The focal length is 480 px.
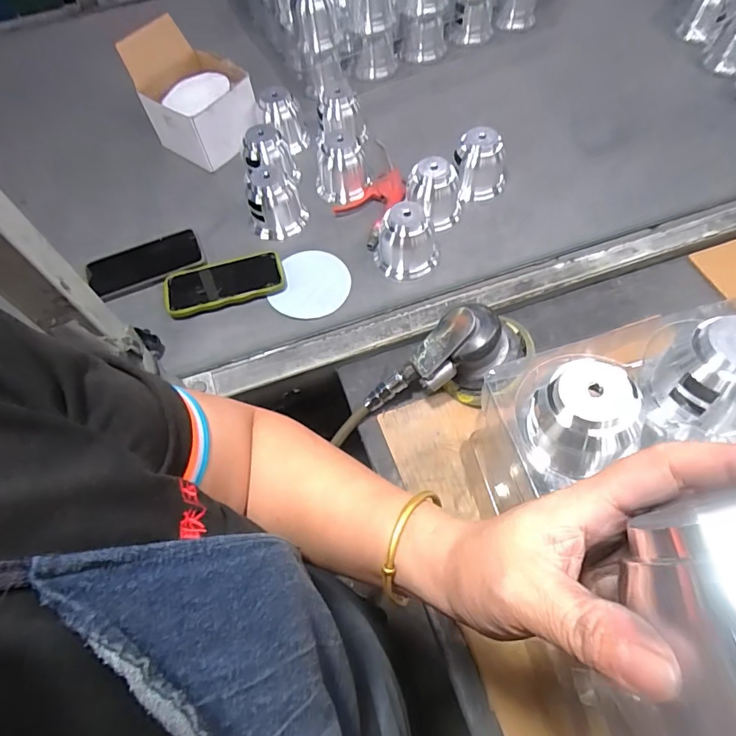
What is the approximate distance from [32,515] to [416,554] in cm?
15.8

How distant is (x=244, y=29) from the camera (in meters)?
1.058

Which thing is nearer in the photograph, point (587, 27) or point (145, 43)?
point (145, 43)

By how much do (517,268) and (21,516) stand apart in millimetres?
654

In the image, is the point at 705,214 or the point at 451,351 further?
the point at 705,214

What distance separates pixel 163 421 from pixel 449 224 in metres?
0.594

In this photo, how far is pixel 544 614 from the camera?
0.533 ft

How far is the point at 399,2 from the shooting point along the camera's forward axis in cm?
87.7

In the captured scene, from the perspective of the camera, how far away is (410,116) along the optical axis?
0.901 metres

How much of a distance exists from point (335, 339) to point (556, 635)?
50.2cm

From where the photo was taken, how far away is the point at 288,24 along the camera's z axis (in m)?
0.903

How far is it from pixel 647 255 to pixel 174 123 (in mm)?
768

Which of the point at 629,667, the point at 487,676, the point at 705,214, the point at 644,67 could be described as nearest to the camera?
the point at 629,667

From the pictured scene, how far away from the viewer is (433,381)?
546 mm

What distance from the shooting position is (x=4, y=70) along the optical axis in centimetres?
113.0

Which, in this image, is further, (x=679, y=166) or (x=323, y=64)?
(x=323, y=64)

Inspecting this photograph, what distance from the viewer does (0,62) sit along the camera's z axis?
1.126m

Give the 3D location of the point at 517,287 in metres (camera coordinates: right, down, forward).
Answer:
(0.209, -0.112, 0.665)

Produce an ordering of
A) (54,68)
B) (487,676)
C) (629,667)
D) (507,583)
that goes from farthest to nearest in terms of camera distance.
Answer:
(54,68), (487,676), (507,583), (629,667)

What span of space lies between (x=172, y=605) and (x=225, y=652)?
0.028 meters

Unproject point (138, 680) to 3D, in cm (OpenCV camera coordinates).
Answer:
(-7.0, 9.5, 14.5)

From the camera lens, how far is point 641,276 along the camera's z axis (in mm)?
694

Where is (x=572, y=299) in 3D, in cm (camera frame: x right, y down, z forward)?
(29.0, -9.7, 67.8)
